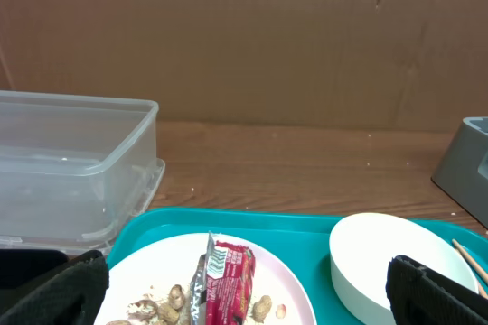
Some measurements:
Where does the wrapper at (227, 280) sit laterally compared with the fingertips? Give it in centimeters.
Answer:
About 1.6 centimeters to the left, I think.
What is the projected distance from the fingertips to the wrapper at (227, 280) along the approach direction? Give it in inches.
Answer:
3.7 inches more.
